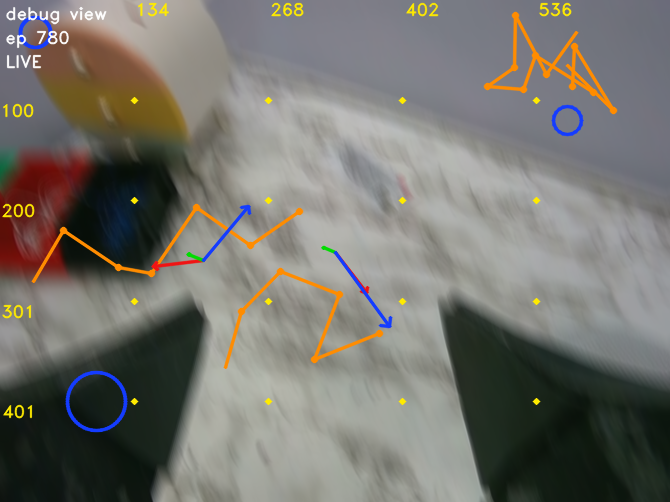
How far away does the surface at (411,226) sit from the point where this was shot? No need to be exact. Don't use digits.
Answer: twenty-four inches
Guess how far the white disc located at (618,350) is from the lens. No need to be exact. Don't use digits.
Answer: seventeen inches
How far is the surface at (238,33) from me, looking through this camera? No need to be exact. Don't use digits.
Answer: thirty-four inches
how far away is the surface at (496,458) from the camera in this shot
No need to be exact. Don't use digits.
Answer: four inches
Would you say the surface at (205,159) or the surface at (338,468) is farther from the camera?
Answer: the surface at (205,159)
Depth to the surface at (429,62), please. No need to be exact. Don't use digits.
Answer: twenty-six inches
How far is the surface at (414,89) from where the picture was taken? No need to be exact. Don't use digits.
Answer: twenty-eight inches
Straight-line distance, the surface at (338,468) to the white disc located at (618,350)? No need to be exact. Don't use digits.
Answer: thirteen inches
